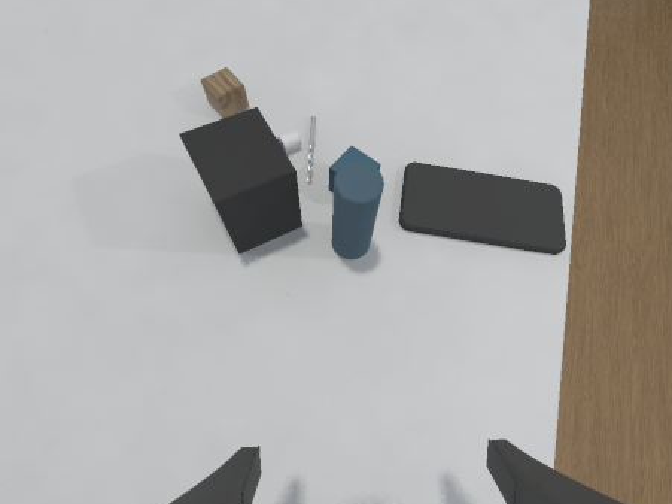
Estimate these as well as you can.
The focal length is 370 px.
[INFO] the phone at pixel (482, 208) depth (from camera): 13 in
[INFO] measured depth of the cylinder at pixel (355, 208): 9 in
[INFO] the block at pixel (225, 93) depth (from camera): 14 in
[INFO] pixel (11, 337) depth (from camera): 11 in
[INFO] distance to pixel (125, 45) minus distance to the box at pixel (246, 178): 6 in
[INFO] distance from camera to pixel (562, 440): 37 in
